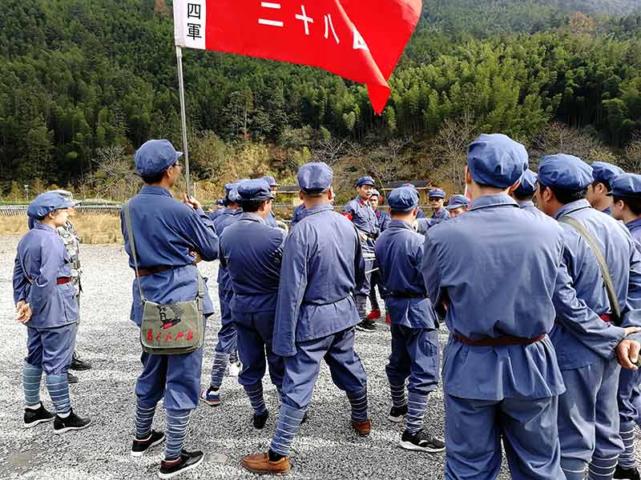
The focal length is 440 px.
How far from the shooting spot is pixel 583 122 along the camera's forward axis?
43.8 m

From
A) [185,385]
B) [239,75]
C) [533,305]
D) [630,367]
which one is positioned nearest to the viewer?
[533,305]

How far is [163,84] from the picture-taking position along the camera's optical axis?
6725 cm

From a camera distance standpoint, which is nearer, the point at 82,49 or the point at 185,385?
the point at 185,385

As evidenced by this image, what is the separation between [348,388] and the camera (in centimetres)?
330

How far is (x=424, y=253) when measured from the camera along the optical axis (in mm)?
2174

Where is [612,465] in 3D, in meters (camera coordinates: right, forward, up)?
(1.68, 2.51, -1.30)

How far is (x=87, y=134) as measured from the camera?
167 feet

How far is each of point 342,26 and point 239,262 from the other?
216 cm

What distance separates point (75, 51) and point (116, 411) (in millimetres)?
82382

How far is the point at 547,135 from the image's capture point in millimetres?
38125

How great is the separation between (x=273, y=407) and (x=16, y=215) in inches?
1065

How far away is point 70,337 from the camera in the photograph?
3787 millimetres

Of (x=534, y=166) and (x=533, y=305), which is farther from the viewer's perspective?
(x=534, y=166)

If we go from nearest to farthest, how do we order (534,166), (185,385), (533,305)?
1. (533,305)
2. (185,385)
3. (534,166)

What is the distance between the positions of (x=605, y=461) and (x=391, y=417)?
1.64m

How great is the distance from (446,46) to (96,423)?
73438mm

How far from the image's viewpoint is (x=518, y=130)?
39.8 meters

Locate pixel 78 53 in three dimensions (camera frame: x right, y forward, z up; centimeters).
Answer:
(-3882, 6994, 2997)

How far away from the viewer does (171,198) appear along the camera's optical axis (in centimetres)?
291

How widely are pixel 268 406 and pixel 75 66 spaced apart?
76.1 meters

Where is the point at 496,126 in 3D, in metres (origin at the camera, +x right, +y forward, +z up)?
(16.29, 40.44, 10.57)
